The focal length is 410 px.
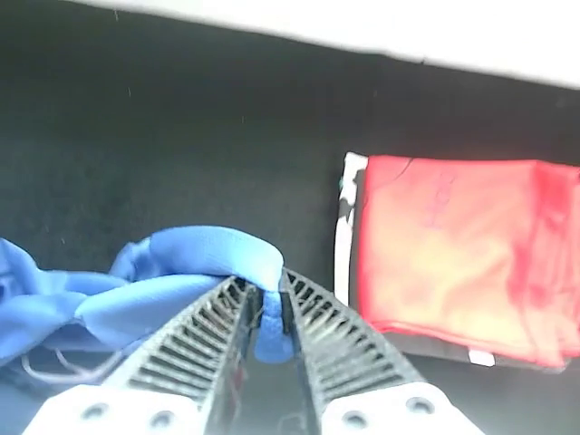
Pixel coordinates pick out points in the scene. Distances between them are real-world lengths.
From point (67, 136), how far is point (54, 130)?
0.046 ft

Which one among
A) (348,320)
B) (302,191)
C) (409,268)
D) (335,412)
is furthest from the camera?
(302,191)

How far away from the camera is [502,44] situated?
436 mm

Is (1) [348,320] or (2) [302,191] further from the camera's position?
(2) [302,191]

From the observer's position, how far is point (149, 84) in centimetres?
40.8

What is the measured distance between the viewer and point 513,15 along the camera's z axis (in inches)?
15.98

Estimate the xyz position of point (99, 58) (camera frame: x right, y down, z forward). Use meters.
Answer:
(-0.187, -0.153, 0.414)

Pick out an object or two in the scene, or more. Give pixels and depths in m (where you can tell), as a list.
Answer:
- folded red shirt (453, 255): 0.299 m
- blue shirt (182, 273)

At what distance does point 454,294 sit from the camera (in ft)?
0.940

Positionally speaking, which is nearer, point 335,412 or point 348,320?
point 335,412

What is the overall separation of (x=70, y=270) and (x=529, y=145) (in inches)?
17.60

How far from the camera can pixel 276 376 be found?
32.6cm

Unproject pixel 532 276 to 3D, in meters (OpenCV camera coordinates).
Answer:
(0.178, 0.047, 0.299)

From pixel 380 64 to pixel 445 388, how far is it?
12.46 inches

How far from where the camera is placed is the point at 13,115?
387mm

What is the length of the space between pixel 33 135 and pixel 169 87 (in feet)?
0.435

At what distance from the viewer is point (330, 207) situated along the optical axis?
1.243ft

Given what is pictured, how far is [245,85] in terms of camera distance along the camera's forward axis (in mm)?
415
